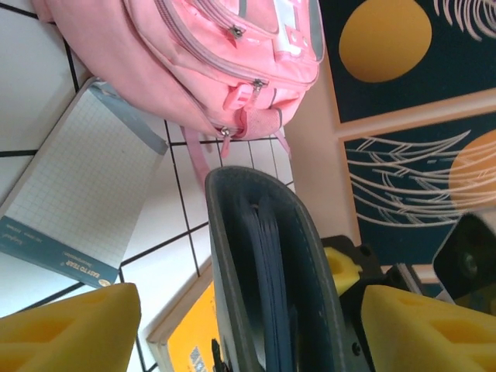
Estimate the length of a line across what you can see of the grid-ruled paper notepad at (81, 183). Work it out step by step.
Physical size ≈ 14.2 cm
Opposite edges: (48, 268), (116, 96)
Size in pixels = √((116 − 48)² + (268 − 96)²) = 185 px
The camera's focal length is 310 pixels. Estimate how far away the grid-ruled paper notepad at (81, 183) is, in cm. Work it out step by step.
Distance = focal length × physical size / size in pixels = 310 × 14.2 / 185 = 23.8 cm
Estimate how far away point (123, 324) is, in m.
0.083
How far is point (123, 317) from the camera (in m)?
0.083
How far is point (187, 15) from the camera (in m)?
0.255
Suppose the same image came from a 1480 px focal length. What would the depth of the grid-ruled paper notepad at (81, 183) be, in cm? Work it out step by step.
Distance = focal length × physical size / size in pixels = 1480 × 14.2 / 185 = 113.6 cm
